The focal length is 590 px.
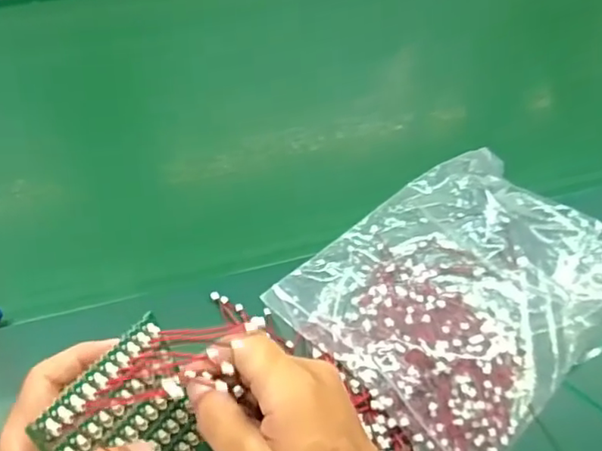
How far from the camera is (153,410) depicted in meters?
0.288

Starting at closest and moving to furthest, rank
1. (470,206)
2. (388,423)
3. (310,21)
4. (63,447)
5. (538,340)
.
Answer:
(63,447), (388,423), (538,340), (470,206), (310,21)

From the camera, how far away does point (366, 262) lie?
439mm

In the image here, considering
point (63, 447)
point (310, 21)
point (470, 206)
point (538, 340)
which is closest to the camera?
point (63, 447)

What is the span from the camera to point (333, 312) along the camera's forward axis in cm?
41.1

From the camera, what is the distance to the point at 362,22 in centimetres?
69.5

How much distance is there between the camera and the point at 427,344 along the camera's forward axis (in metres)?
0.388

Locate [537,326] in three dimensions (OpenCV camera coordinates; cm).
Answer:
(16.0, 7.1, 43.0)

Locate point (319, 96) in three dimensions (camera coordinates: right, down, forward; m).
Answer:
(0.018, -0.157, 0.757)

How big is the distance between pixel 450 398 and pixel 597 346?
12.3 centimetres

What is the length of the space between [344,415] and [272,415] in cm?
3.3

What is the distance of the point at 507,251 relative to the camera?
461 mm

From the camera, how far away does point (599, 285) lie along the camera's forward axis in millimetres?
459

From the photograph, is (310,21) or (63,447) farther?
(310,21)

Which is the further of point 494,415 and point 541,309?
point 541,309

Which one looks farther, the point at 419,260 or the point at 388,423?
the point at 419,260

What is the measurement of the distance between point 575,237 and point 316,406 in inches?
11.91

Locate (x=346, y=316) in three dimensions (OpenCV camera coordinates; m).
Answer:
(0.029, 0.063, 0.410)

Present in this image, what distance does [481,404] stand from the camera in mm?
377

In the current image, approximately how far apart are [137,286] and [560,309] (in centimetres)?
70.3

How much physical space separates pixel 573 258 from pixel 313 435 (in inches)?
11.61

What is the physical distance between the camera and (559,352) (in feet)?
1.378

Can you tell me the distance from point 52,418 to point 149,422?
0.188 ft
